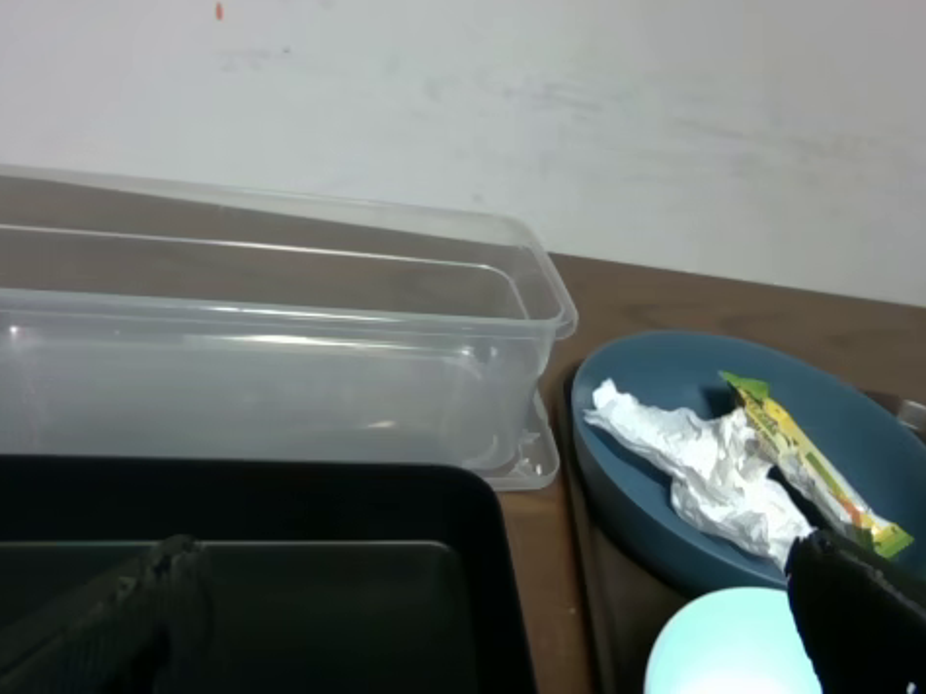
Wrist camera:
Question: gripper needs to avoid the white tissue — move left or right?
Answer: Left

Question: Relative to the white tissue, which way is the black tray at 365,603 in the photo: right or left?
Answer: Left

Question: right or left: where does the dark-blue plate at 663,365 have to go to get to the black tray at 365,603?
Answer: Left

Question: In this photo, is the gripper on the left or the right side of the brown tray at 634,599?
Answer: Left

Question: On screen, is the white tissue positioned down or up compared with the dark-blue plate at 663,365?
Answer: Down

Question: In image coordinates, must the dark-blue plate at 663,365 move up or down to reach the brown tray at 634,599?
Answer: Down

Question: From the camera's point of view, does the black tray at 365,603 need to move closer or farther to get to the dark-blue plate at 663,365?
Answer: Farther

